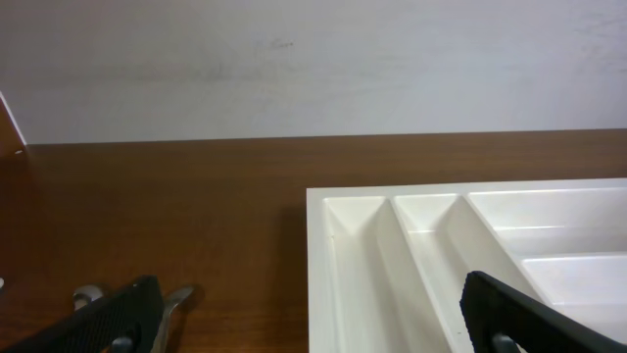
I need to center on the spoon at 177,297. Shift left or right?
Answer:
Easy: left.
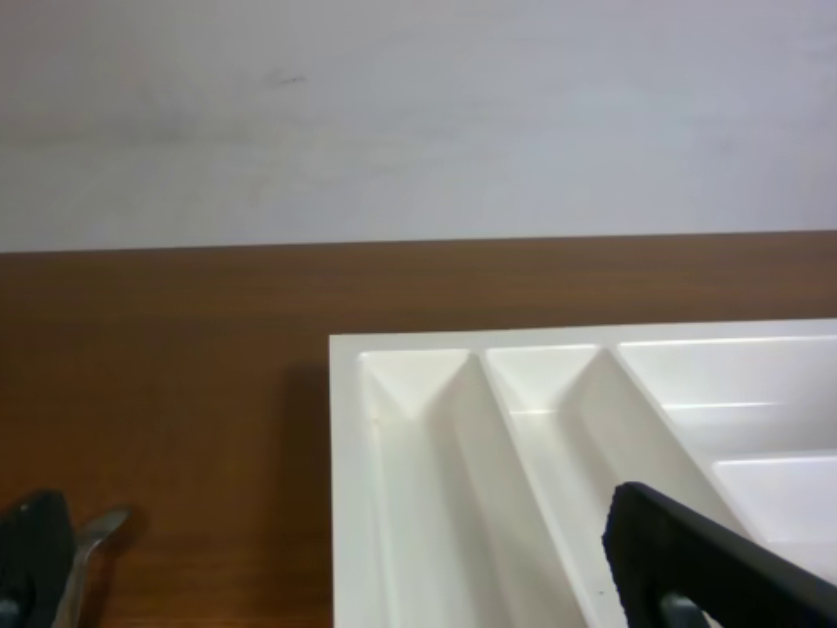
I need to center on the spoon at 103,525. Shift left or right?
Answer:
Easy: left.
